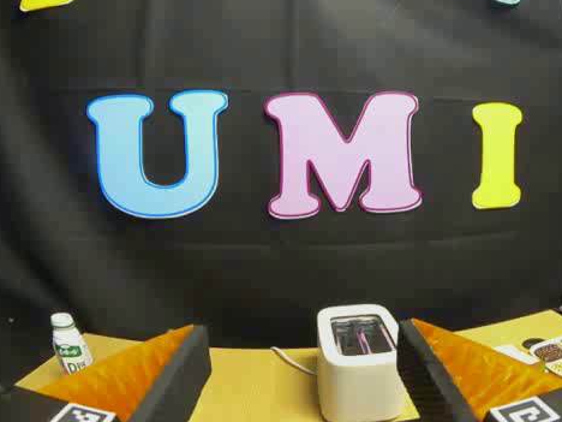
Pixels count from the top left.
Q1. Of the wooden table at (251, 397) and the point at (93, 286), which one is farther from the camera?
A1. point at (93, 286)

Q2. Of the white toaster at (359, 361) and the point at (353, 4), which one is farther from the camera?
A2. point at (353, 4)

Q3. Of the point at (255, 202) and the small bottle at (70, 343), which one is farther from the camera?
A3. point at (255, 202)

